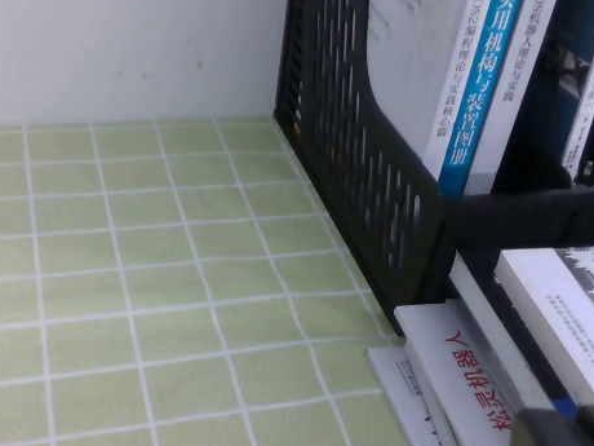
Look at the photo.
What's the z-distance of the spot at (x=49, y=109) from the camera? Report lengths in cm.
59.7
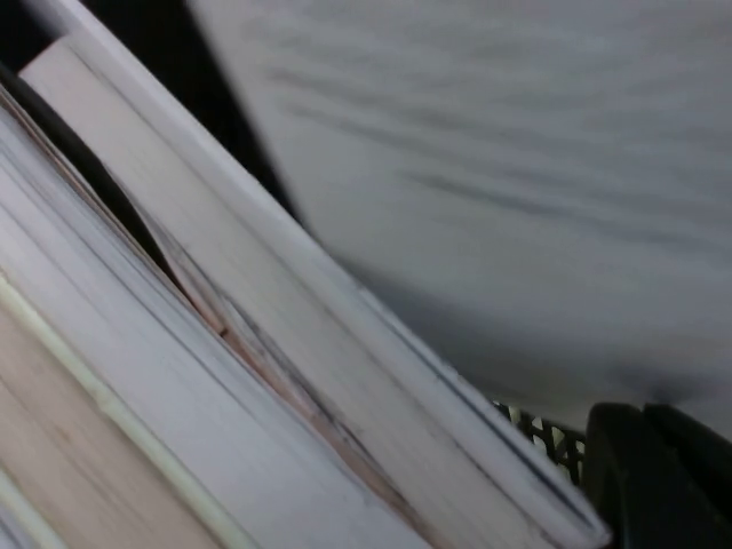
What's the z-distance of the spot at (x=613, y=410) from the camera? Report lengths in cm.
11.0
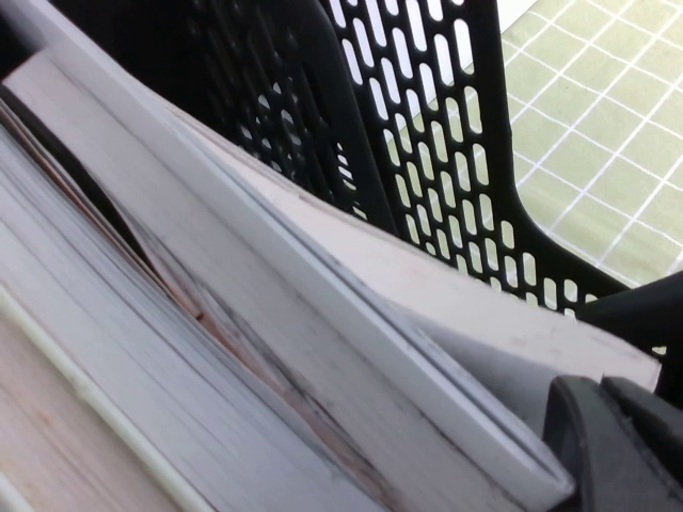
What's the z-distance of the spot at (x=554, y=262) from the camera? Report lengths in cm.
35.9
